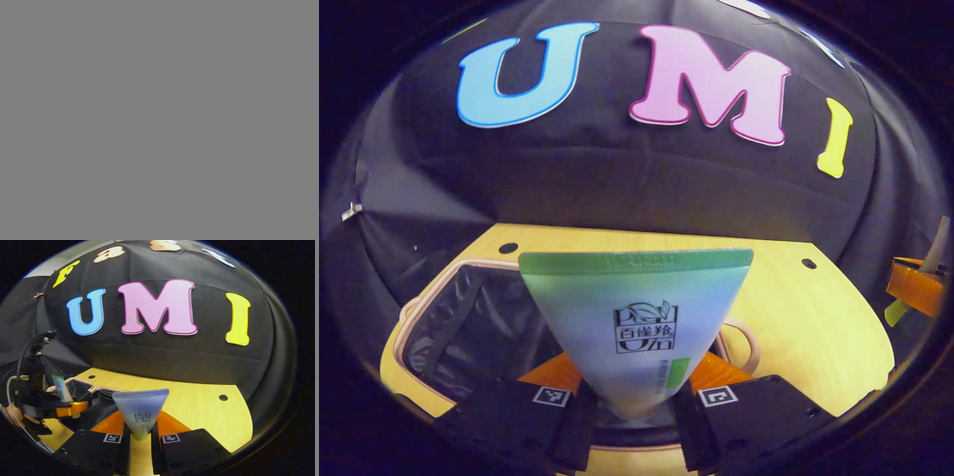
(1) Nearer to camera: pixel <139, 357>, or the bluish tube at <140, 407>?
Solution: The bluish tube at <140, 407>.
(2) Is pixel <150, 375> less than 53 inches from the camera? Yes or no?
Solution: Yes.
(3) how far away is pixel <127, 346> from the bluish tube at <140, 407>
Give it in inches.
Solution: Roughly 20.1 inches.
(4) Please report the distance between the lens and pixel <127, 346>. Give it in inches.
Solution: Roughly 21.7 inches.
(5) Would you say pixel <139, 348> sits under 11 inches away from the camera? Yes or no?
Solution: No.
